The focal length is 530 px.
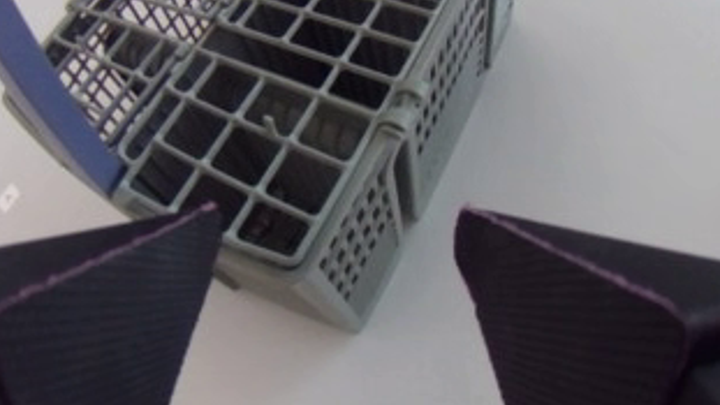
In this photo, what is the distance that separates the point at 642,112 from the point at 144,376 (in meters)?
0.277

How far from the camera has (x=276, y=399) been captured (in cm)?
23.2

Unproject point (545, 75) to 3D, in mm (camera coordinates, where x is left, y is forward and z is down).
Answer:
(-106, 279, -69)

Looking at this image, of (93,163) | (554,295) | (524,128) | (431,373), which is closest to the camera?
(554,295)

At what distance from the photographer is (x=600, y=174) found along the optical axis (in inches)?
9.91

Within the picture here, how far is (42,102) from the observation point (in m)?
0.111

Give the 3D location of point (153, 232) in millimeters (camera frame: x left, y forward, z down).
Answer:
(32, 78, 6)

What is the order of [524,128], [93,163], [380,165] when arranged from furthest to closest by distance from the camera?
[524,128]
[380,165]
[93,163]

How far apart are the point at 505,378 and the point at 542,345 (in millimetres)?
19

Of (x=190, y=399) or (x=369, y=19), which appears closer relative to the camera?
(x=369, y=19)

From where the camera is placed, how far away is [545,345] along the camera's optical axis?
0.249 feet

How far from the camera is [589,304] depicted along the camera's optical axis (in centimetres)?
6.3

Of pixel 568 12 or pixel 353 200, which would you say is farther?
pixel 568 12

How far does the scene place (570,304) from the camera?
0.068 m

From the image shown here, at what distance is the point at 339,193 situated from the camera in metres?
0.145

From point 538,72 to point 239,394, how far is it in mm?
232

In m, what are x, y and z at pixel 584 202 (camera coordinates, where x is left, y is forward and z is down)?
(-0.112, 0.247, 0.004)

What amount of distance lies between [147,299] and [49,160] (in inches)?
11.43

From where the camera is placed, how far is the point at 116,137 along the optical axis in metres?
0.154

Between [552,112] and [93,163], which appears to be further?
[552,112]

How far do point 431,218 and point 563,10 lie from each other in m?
0.160

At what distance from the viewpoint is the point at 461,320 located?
0.235 metres

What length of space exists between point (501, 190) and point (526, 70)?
0.251 feet
